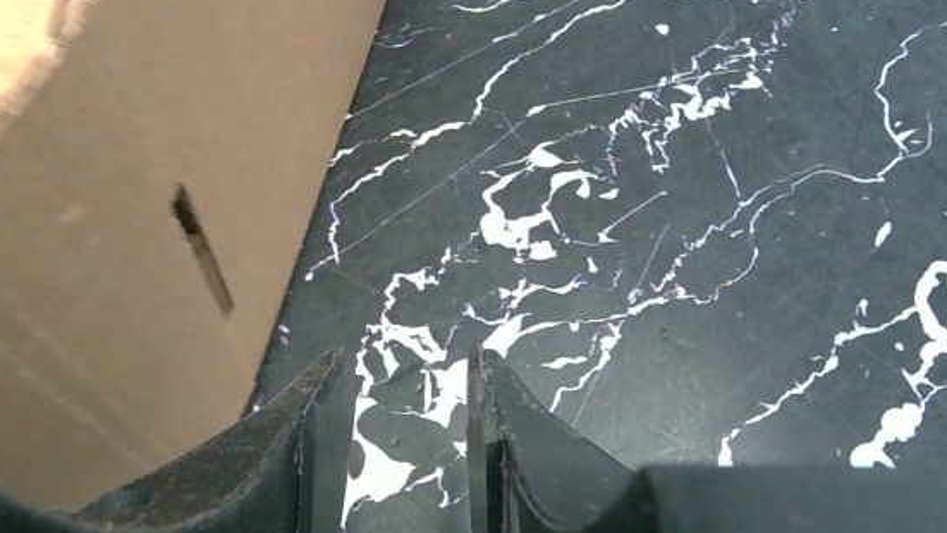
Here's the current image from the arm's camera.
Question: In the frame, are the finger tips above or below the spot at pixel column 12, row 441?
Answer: above

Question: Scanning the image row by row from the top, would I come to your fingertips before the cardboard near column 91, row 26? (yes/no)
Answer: no

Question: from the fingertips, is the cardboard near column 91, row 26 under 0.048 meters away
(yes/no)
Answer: no

